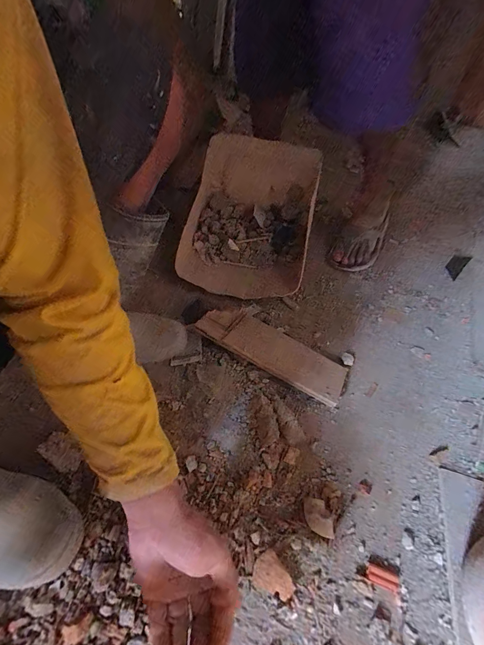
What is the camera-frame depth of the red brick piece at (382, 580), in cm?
39.9
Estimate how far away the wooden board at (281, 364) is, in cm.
59.0
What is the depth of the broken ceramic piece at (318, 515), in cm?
42.4
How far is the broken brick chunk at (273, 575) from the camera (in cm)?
39.1
